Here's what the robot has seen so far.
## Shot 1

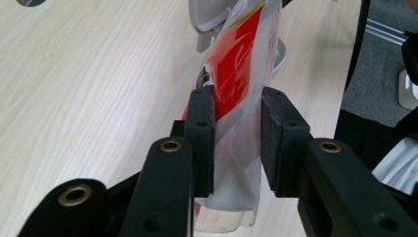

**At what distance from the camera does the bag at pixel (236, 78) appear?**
Roughly 113 millimeters.

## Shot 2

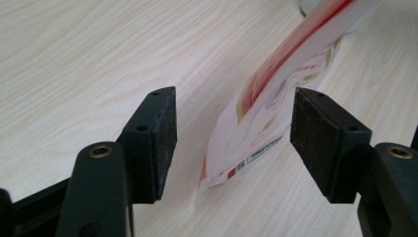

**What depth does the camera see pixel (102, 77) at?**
Roughly 246 millimeters.

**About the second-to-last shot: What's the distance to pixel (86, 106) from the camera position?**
Roughly 359 millimeters.

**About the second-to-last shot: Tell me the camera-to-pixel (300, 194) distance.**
Roughly 84 millimeters.

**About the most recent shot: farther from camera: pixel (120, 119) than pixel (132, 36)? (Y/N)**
N.

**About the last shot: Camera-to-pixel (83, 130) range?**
Roughly 220 millimeters.

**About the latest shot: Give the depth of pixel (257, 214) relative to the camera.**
Roughly 210 millimeters.

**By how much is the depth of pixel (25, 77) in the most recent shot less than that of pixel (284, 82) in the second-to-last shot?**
153 millimeters.

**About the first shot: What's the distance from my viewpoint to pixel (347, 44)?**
Roughly 417 millimeters.

